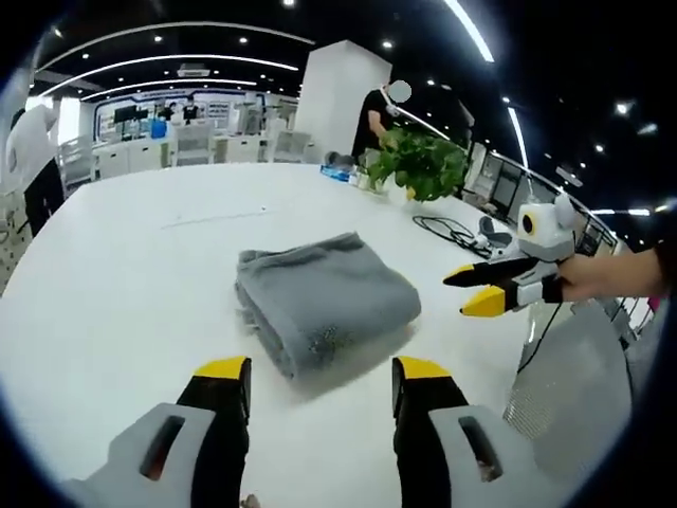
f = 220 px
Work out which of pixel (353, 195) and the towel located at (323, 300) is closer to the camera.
The towel located at (323, 300).
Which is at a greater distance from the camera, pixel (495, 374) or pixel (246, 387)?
Pixel (495, 374).
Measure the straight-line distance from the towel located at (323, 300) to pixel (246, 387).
About 141 mm.
